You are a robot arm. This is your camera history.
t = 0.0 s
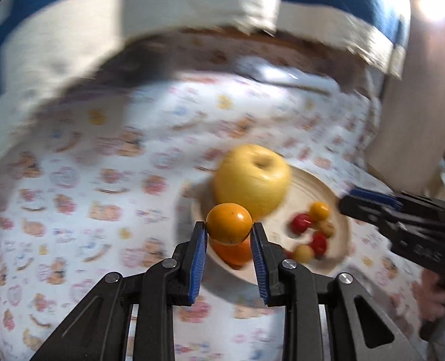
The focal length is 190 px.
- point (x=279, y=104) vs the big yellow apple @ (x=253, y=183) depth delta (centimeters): 4.1
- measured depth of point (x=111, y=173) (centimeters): 19.5
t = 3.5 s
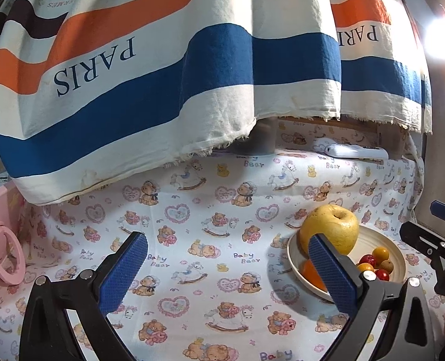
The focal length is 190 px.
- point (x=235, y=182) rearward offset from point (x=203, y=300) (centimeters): 6.7
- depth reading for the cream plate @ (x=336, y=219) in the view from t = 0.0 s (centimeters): 22.1
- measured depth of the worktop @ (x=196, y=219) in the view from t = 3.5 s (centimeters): 27.5
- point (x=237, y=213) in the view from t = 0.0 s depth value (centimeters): 11.3
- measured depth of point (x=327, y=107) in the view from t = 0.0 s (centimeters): 26.3
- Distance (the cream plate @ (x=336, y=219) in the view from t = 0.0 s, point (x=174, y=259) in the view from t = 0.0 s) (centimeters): 22.4
